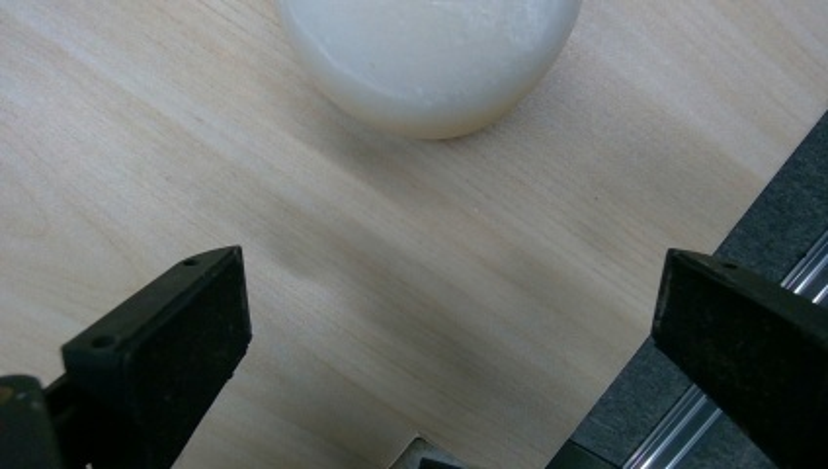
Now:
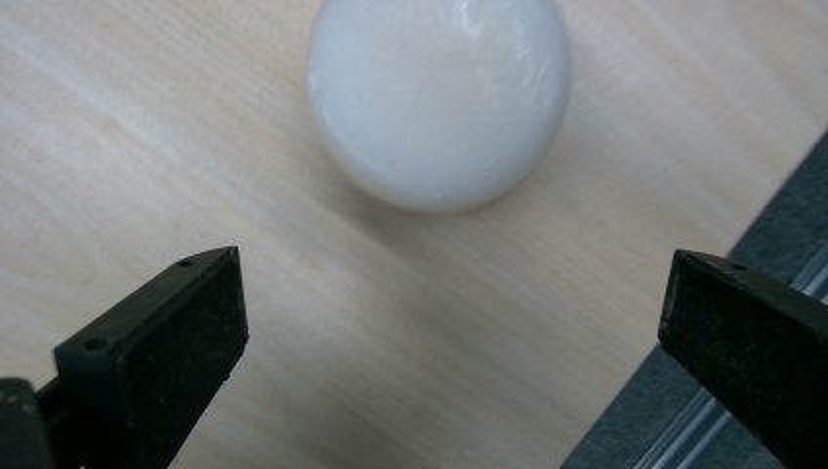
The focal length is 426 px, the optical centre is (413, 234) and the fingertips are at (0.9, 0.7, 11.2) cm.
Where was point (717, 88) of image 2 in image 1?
out of view
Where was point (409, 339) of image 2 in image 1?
[404, 293]
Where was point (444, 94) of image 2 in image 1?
out of view
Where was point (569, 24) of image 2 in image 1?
out of view
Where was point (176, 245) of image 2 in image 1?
[139, 190]
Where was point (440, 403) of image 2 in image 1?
[440, 364]
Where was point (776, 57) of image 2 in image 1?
out of view
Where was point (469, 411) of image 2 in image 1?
[472, 372]
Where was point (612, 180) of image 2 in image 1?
[627, 106]
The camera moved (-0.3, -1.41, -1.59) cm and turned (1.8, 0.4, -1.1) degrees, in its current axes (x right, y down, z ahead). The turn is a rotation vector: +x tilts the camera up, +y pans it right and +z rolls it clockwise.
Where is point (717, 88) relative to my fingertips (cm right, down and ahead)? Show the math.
Same point in image 1: out of view, so can't triangulate
Depth by eye ≈ 13.4 cm
Right of the camera = (x − centre x) × depth ÷ focal length = (717 − 413) × 13.4 ÷ 426 = 9.6 cm
Down from the camera = (y − centre y) × depth ÷ focal length = (88 − 234) × 13.4 ÷ 426 = -4.6 cm
From the fingertips = (right, down, depth) − fingertips = (9.6, -4.6, 13.4) − (0.9, 0.7, 11.2) = (8.7, -5.3, 2.2) cm
Between the fingers? no
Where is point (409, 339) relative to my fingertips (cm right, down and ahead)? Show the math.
Same point in image 1: (404, 293)
Lens distortion: small
Without the rotation = (404, 293) rotated by (-1.8, -0.4, 1.1) degrees = (400, 307)
Parallax in y = 307 − 339 = -32 px
Pixels from centre = 307 − 234 = 73 px
Depth = (focal length × move down − pixels from centre × move ahead) ÷ parallax = (426 × (-1.41) − 73 × (-1.59)) ÷ (-32) = (-600.66 − (-116.07)) ÷ (-32) = -484.59 ÷ (-32) = 15.1 cm
Right of the camera = (x − centre x) × depth ÷ focal length = (409 − 413) × 15.1 ÷ 426 = -0.1 cm
Down from the camera = (y − centre y) × depth ÷ focal length = (339 − 234) × 15.1 ÷ 426 = 3.7 cm
From the fingertips = (right, down, depth) − fingertips = (-0.1, 3.7, 15.1) − (0.9, 0.7, 11.2) = (-1.0, 3.0, 3.9) cm
Between the fingers? no
